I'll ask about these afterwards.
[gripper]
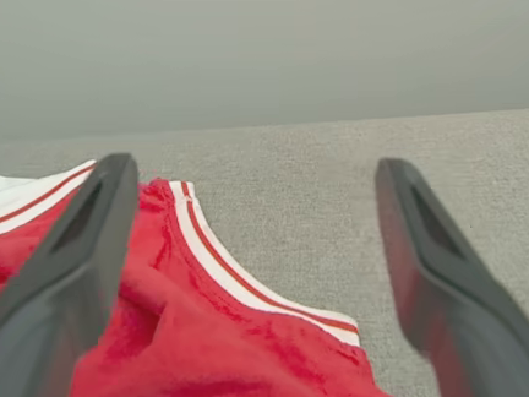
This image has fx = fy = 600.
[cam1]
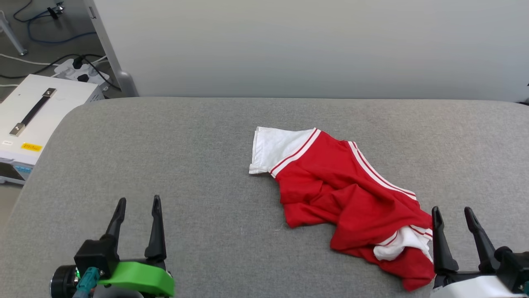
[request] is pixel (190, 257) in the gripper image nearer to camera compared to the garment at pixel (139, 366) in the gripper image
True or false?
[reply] False.
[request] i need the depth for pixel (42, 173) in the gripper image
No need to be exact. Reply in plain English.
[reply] Pixel (42, 173) in the gripper image sits about 445 millimetres away.
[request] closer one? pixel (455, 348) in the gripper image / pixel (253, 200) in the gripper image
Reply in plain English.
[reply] Closer: pixel (455, 348) in the gripper image
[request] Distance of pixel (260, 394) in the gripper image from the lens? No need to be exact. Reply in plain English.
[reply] I'd estimate 195 millimetres.
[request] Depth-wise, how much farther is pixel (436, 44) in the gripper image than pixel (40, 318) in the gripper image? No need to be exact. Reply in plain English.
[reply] Just about 564 millimetres.
